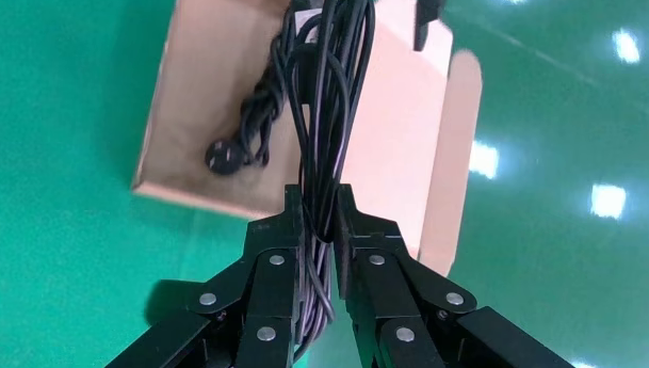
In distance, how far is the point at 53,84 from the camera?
382 mm

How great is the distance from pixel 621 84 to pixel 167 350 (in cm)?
90.3

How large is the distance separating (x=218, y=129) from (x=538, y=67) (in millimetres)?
491

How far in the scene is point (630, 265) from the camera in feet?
2.607

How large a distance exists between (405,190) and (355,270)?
0.449m

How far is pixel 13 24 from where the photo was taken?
0.369 meters

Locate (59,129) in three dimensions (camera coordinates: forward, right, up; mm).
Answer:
(383, -227, 47)

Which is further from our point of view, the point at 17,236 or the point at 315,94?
the point at 17,236

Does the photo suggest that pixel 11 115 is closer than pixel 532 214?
Yes

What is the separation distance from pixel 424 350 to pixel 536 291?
0.670 m

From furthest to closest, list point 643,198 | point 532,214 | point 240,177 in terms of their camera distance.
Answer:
point 643,198 > point 532,214 > point 240,177

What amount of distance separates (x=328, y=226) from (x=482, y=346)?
6.8cm

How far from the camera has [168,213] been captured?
1.400 feet

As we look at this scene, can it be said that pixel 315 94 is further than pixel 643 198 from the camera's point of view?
No

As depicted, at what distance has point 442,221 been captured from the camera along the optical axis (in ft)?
1.914

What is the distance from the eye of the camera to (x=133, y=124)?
0.414 meters

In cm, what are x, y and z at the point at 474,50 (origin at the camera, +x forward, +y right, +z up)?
(63.3, 19.7, 17.6)

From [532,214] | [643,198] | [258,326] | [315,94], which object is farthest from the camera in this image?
[643,198]

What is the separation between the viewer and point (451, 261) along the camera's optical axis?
23.06 inches

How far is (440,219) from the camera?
58.1 centimetres

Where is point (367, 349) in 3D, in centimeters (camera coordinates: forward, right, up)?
(9.8, 0.9, -3.5)

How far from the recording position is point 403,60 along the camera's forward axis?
0.563 metres

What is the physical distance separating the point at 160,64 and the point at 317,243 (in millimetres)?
340
